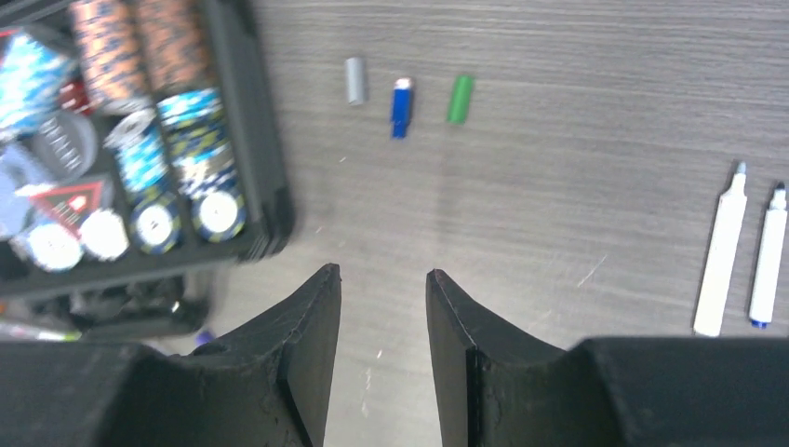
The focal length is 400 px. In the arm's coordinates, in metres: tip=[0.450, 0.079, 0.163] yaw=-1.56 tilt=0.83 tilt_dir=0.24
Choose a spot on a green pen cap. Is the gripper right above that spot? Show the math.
Green pen cap: at (464, 83)
Going straight down, the gripper lands at: (434, 239)
Offset right in the image ≈ 0.021 m
Offset up in the image ≈ 0.106 m
Image right, in the arm's axes = (cos(yaw), sin(yaw)) = (cos(-1.56), sin(-1.56)) = (0.011, -1.000)
Image up, in the arm's axes = (-sin(yaw), cos(yaw)) = (1.000, 0.011)
Move = offset right * image right + offset up * image up = 0.021 * (0.011, -1.000) + 0.106 * (1.000, 0.011) = (0.106, -0.020) m
Goal = tip + move = (0.450, 0.079) + (0.106, -0.020) = (0.556, 0.059) m
Length of the move = sqrt(0.106^2 + (-0.020)^2) = 0.108 m
Lined up (within 0.02 m)? 0.108 >= 0.02, so no
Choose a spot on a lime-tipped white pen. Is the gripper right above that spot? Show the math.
Lime-tipped white pen: at (711, 307)
Going straight down, the gripper lands at: (434, 239)
Offset right in the image ≈ 0.175 m
Offset up in the image ≈ -0.038 m
Image right, in the arm's axes = (cos(yaw), sin(yaw)) = (cos(-1.56), sin(-1.56)) = (0.011, -1.000)
Image up, in the arm's axes = (-sin(yaw), cos(yaw)) = (1.000, 0.011)
Move = offset right * image right + offset up * image up = 0.175 * (0.011, -1.000) + (-0.038) * (1.000, 0.011) = (-0.036, -0.175) m
Goal = tip + move = (0.450, 0.079) + (-0.036, -0.175) = (0.414, -0.096) m
Length of the move = sqrt((-0.036)^2 + (-0.175)^2) = 0.179 m
Lined up (within 0.02 m)? 0.179 >= 0.02, so no
